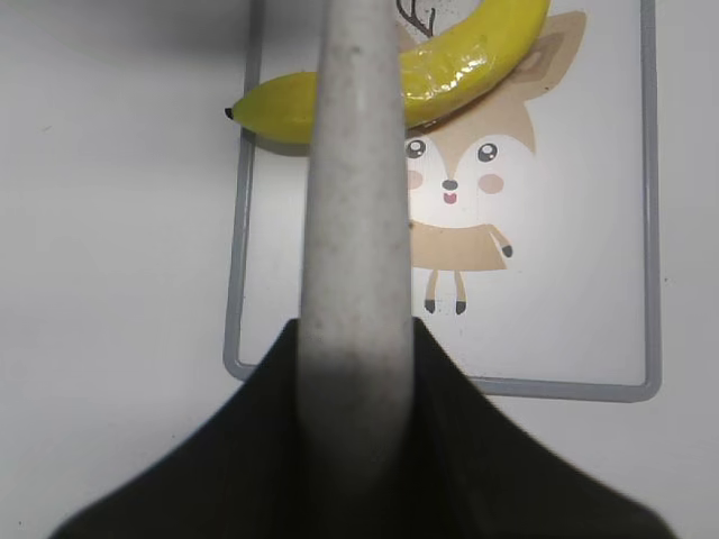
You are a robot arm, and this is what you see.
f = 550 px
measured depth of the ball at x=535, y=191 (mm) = Not in the image
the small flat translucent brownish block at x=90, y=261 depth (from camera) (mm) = Not in the image
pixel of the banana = x=472, y=62
